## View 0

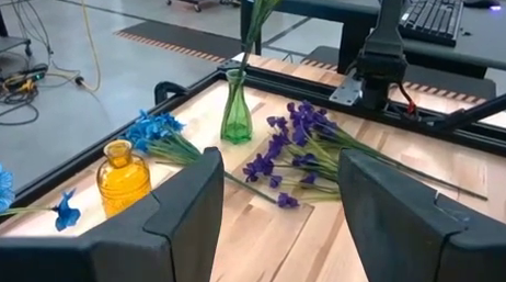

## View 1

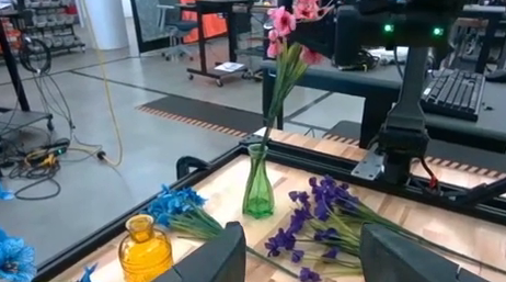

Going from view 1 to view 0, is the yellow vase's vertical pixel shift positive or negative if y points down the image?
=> Negative.
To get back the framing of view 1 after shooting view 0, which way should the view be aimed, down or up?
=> Up.
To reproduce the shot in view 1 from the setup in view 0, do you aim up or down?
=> Up.
